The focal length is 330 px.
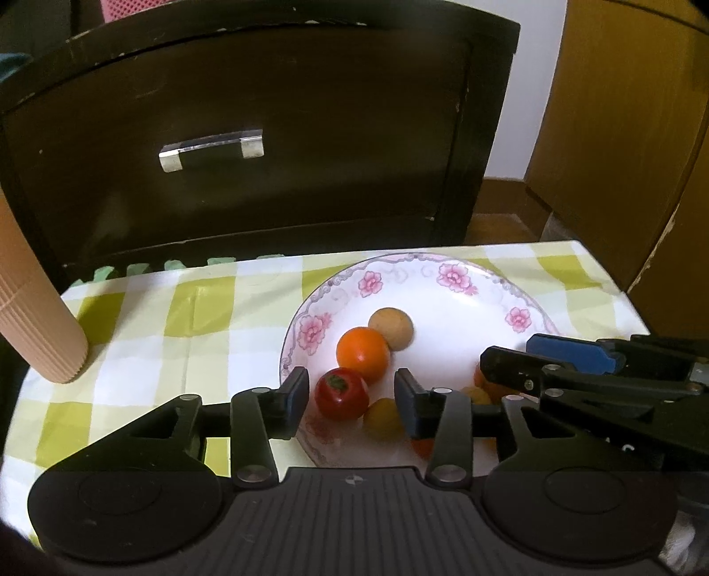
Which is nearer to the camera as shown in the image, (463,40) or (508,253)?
(463,40)

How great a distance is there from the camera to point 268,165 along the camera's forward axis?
0.903ft

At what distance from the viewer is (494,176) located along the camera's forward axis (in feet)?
2.64

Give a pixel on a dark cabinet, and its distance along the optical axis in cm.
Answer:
(265, 146), 26.0 cm

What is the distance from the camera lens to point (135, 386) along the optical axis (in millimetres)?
194

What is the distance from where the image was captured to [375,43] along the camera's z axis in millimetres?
209

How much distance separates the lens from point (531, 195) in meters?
0.81

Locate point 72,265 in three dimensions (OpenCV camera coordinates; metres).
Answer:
(-0.325, -0.039, 0.280)

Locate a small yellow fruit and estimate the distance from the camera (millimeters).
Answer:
(383,417), 170 millimeters

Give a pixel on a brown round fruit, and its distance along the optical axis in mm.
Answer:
(391, 327), 207 mm

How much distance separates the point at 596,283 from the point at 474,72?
9.15 inches

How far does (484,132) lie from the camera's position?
28.9cm

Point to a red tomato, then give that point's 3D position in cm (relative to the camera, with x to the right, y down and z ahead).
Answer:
(341,394), at (-0.6, 4.8, 16.3)

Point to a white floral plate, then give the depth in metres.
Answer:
[465, 283], 0.241 metres

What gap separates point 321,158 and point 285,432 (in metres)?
0.25

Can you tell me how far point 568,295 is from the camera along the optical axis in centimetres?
25.1

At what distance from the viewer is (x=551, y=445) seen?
0.206ft

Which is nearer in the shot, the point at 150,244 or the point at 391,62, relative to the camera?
the point at 391,62

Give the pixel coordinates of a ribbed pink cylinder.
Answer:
(31,301)

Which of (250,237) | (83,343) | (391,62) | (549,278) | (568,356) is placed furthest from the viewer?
(250,237)

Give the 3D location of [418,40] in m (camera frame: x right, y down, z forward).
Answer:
(0.054, -0.215, 0.211)

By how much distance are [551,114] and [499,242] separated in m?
0.38

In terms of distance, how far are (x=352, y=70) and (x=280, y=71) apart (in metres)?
0.06
